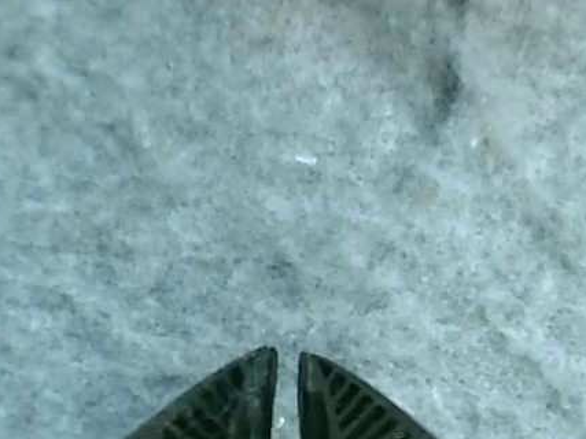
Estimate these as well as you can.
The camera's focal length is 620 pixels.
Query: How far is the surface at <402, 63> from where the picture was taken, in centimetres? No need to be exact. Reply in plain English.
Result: Roughly 14 cm from the viewpoint.
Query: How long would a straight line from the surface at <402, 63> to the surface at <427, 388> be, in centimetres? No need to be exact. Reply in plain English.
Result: It comes to 7 cm.
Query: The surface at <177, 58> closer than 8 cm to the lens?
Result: No
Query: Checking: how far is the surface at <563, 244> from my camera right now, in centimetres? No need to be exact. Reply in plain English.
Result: It's about 14 cm away.
